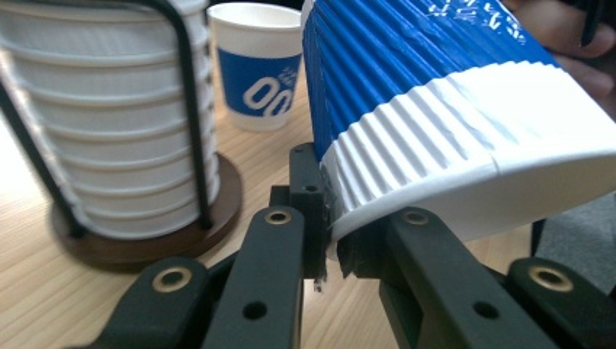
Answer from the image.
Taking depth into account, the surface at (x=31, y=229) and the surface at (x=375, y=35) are 20.6 cm apart.
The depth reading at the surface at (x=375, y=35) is 9.5 cm.
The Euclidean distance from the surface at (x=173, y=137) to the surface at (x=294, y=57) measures 14.0 cm.
